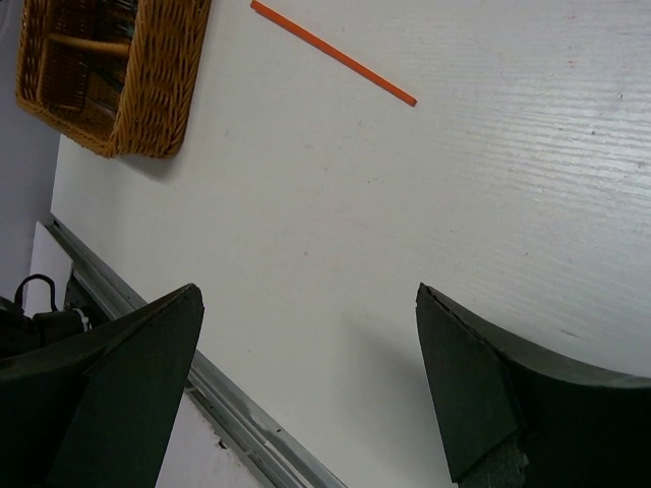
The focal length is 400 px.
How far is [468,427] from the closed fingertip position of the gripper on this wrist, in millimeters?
72

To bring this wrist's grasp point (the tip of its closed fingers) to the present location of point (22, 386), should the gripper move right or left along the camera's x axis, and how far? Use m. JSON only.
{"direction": "left", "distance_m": 0.041}

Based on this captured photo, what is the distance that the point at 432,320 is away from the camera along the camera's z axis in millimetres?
128

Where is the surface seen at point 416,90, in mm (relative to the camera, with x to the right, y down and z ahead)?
(54, -95, 237)

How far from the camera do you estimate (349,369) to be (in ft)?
0.870

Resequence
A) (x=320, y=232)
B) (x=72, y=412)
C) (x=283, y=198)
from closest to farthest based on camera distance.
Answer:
(x=72, y=412) → (x=320, y=232) → (x=283, y=198)

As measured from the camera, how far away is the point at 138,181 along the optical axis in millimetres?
464

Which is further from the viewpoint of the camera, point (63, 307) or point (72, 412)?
point (63, 307)

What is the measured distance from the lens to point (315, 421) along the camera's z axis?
0.283m

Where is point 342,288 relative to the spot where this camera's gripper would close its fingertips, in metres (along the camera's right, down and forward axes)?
(0.017, 0.009, 0.121)

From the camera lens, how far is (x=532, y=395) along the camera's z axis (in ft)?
0.221

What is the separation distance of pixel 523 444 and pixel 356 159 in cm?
21.6

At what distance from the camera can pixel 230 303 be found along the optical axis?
350 mm

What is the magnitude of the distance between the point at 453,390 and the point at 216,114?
336 mm

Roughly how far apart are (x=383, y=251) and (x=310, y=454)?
16.1 centimetres

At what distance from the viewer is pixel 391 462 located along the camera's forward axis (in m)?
0.244

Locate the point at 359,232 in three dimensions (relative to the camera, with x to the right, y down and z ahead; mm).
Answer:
(22, -12, 262)

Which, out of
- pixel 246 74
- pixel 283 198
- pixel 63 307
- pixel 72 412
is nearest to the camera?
pixel 72 412

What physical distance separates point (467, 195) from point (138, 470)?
0.626ft

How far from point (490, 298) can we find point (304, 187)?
0.496 feet

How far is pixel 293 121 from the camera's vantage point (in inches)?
11.91

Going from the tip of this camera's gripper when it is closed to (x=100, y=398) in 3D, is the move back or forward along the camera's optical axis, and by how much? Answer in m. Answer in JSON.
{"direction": "back", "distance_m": 0.068}

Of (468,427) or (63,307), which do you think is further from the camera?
(63,307)

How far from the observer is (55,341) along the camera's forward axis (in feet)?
1.552

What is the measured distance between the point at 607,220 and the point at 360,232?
0.440ft

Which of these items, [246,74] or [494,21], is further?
[246,74]

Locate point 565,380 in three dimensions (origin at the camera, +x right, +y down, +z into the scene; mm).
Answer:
(38, 21, 63)
